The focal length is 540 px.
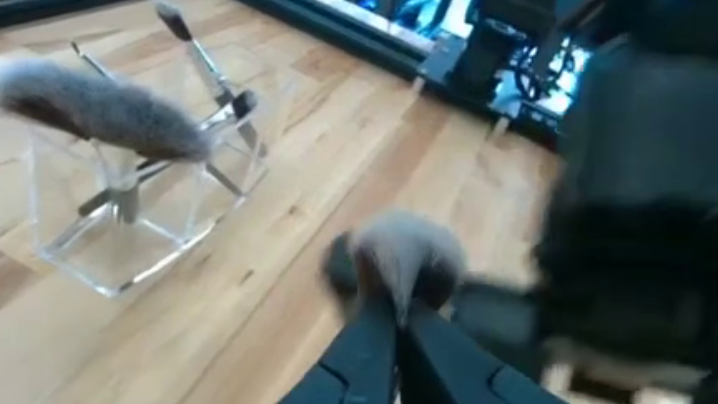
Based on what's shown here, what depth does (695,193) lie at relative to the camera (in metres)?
0.116

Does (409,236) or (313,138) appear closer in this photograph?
(409,236)

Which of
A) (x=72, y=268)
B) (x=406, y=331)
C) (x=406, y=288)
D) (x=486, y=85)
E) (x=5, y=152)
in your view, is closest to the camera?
(x=406, y=331)

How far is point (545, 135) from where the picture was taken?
2.068 feet

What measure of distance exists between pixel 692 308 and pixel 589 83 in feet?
0.222

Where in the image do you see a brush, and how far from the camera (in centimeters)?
(393, 251), 11.4 centimeters

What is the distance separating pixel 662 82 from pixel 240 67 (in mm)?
475

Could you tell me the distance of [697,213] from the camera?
4.68 inches

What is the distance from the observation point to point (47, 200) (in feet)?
1.051

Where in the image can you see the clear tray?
[128,225]

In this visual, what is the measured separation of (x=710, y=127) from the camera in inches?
4.58

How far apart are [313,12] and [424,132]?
0.268 meters

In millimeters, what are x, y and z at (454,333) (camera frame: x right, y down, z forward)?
(15, 21, 86)

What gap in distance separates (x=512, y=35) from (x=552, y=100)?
11.8 centimetres

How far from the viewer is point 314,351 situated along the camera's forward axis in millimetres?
297

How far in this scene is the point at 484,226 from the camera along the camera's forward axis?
456mm

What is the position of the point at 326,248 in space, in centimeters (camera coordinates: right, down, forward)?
(-2.2, 3.2, 37.0)

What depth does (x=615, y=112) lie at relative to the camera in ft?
0.405

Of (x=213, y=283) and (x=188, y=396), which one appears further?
(x=213, y=283)
